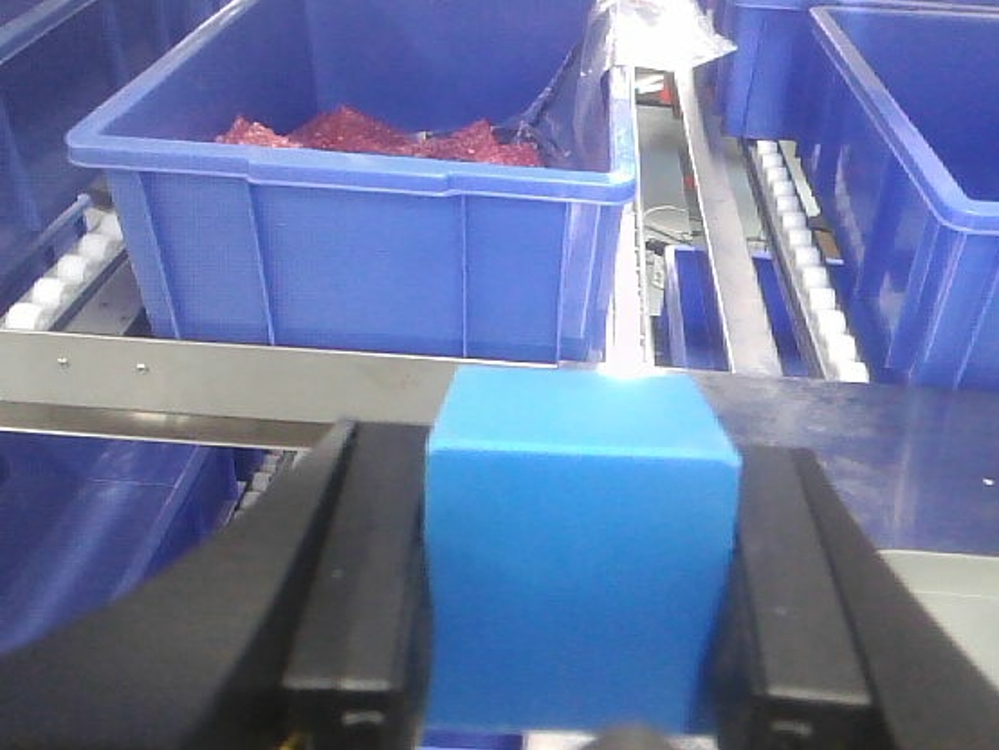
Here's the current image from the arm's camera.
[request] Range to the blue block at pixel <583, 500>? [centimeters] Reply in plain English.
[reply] Measured from the camera, the blue block at pixel <583, 500> is 9.5 centimeters away.
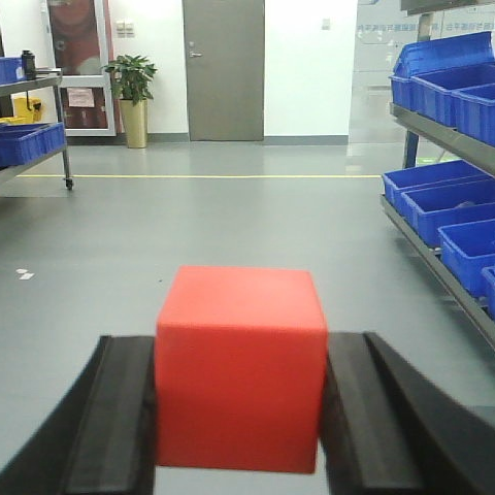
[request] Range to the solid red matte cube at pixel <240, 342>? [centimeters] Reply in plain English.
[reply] Measured from the camera, the solid red matte cube at pixel <240, 342> is 9.9 centimeters away.
